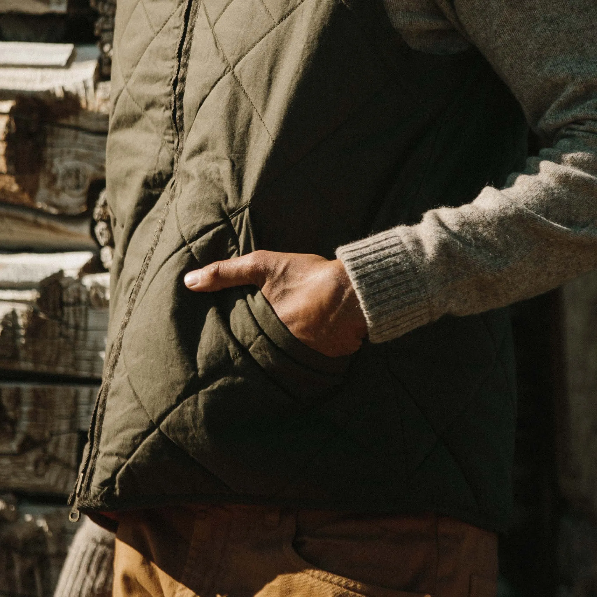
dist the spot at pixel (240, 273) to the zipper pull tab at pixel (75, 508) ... 0.293 m.
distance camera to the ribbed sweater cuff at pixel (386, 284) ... 0.838 m.
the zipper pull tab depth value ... 0.981 m.
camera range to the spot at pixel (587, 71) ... 0.814 m.
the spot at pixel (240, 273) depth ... 0.887 m.
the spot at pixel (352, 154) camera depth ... 0.897 m.
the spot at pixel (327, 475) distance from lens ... 0.898 m.
